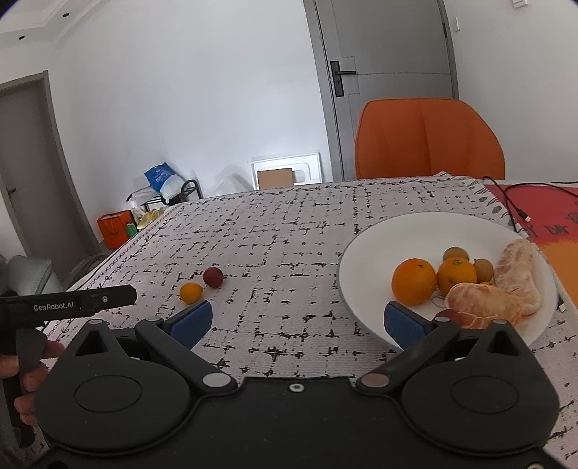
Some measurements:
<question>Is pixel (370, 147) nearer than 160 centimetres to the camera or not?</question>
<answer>Yes</answer>
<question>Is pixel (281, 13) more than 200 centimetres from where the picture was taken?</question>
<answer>No</answer>
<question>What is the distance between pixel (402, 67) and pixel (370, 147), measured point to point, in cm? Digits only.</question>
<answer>112.6</answer>
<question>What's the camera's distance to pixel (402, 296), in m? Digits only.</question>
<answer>0.214</answer>
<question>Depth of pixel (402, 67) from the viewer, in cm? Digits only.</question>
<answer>132.0</answer>
